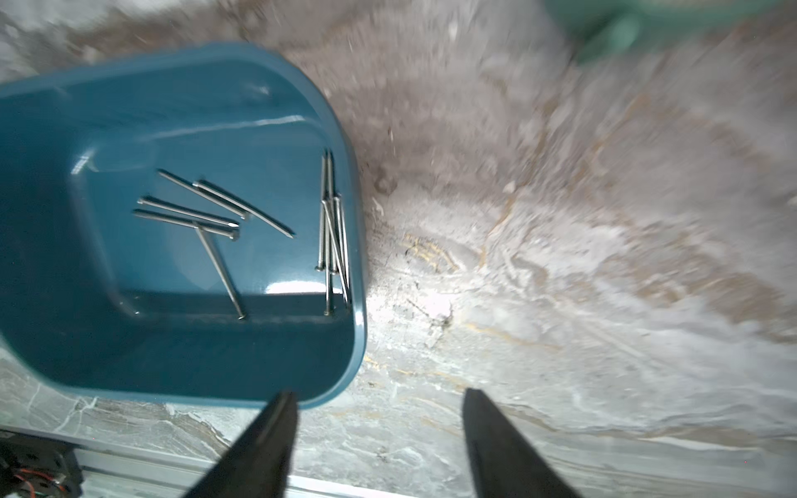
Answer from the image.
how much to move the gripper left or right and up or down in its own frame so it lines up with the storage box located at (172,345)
left: 0.167 meters, down: 0.071 meters
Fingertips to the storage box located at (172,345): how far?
0.206 meters
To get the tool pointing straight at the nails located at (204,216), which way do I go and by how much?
left: 0.136 meters, up: 0.015 meters
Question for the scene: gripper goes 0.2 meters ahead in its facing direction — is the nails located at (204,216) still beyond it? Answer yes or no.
no
